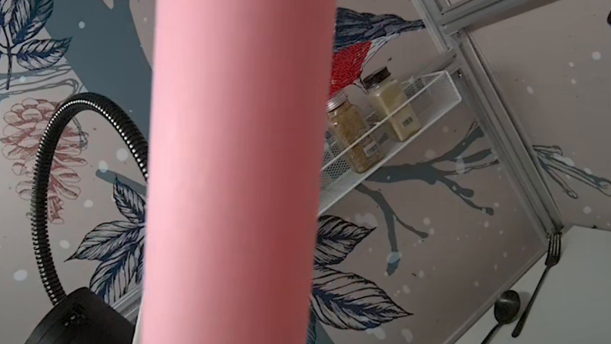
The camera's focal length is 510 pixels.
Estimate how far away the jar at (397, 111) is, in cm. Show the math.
Physical size ≈ 10.6 cm
Edge pixels: (375, 73), (412, 135)
Size in pixels = √((412 − 375)² + (135 − 73)²) = 72 px
Distance = focal length × physical size ÷ size in pixels = 510 × 10.6 ÷ 72 = 75.1 cm
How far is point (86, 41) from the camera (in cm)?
74.9
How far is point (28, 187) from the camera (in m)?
0.730
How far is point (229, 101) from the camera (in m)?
0.075
